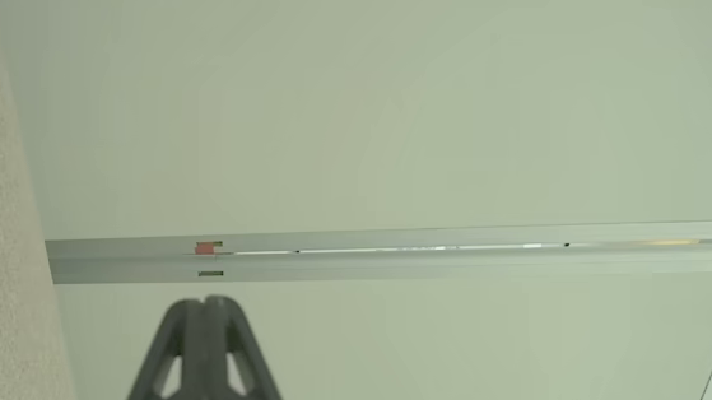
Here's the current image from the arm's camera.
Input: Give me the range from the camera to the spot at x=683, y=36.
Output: 803mm.
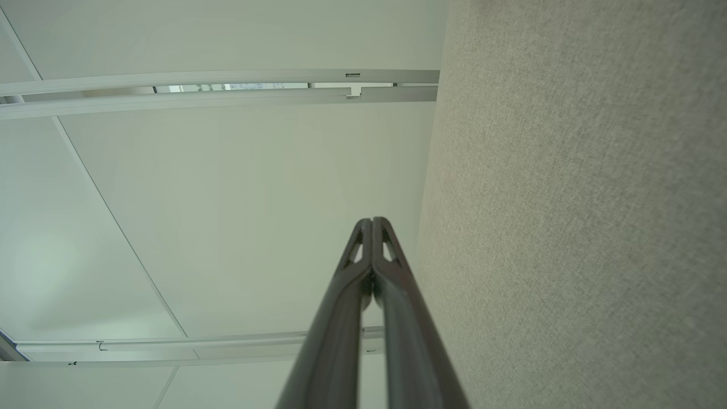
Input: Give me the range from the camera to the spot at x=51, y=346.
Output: 1133mm.
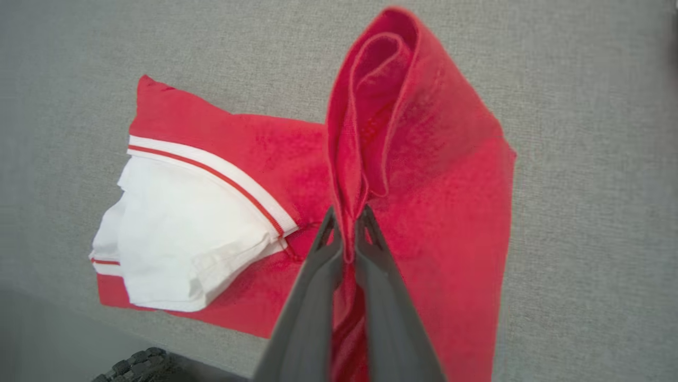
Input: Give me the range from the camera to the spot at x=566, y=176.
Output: 174mm.
